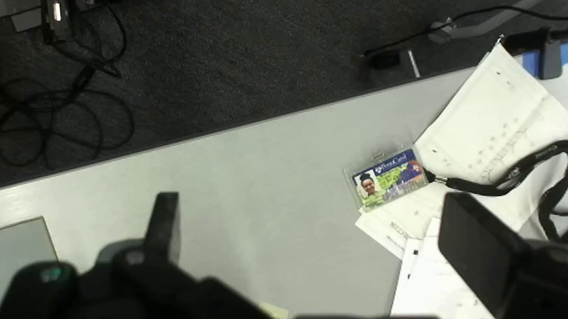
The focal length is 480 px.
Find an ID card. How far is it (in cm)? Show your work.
Location: (390, 178)
Opposite edges: (358, 194), (420, 164)
Span in pixels = sqrt((420 - 358)^2 + (194 - 164)^2) = 69 px
Physical span: about 8.8 cm
Depth = focal length * physical span / span in pixels = 480 * 8.8 / 69 = 61.2 cm
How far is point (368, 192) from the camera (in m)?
0.636
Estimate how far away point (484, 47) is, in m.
1.325
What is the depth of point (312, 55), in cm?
129.1
